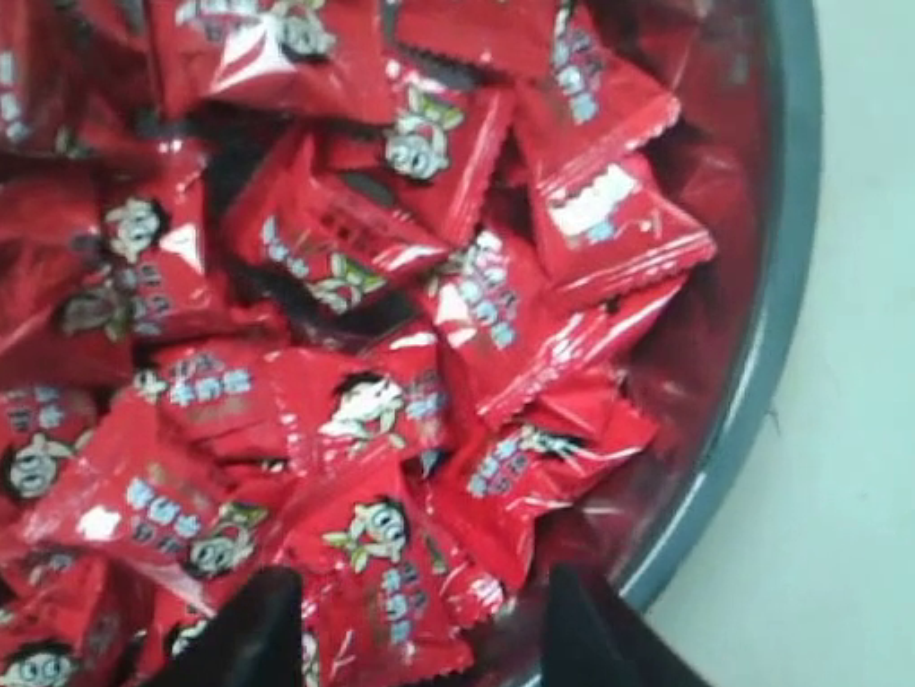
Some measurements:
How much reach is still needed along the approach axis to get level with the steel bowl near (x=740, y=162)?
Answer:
5.1 centimetres
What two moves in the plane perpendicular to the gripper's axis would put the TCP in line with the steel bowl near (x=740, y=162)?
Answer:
right 5.3 centimetres, up 5.6 centimetres
